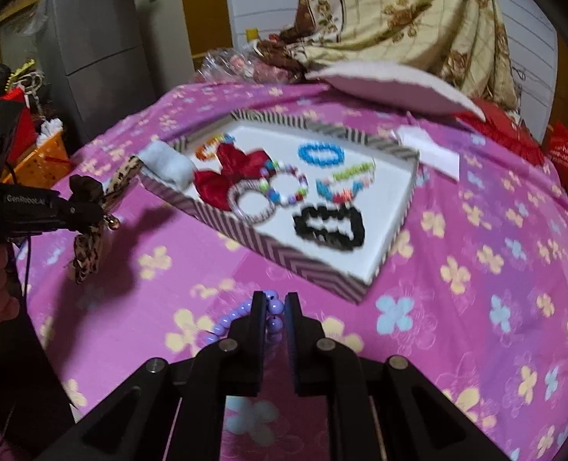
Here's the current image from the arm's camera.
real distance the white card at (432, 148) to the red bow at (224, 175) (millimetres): 324
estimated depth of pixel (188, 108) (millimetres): 579
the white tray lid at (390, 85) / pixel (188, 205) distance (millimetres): 482
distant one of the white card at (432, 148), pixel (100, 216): white card at (432, 148)
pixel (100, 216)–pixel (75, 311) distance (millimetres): 113
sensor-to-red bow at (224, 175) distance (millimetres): 270
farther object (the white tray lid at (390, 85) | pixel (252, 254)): white tray lid at (390, 85)
